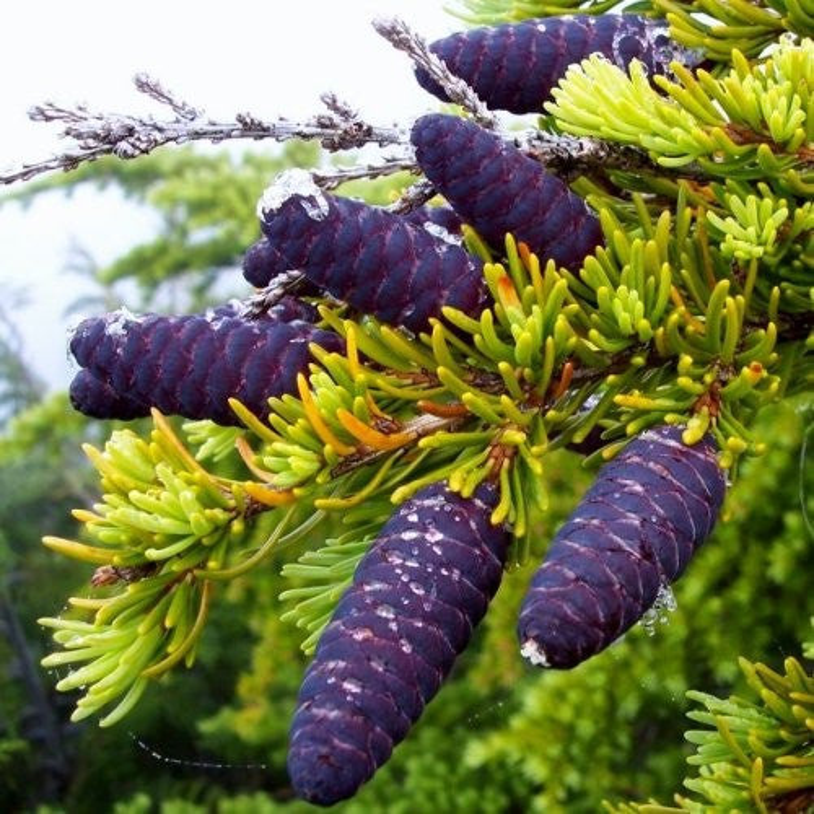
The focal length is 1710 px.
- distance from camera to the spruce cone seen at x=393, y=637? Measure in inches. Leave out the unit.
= 10.2
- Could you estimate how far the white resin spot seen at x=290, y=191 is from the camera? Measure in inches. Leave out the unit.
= 10.8
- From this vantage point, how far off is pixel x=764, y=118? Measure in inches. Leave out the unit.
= 11.1
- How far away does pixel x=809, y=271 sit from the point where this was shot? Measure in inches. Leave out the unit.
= 11.8
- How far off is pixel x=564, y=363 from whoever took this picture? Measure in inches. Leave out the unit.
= 11.6
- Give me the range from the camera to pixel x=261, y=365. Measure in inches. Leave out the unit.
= 11.4
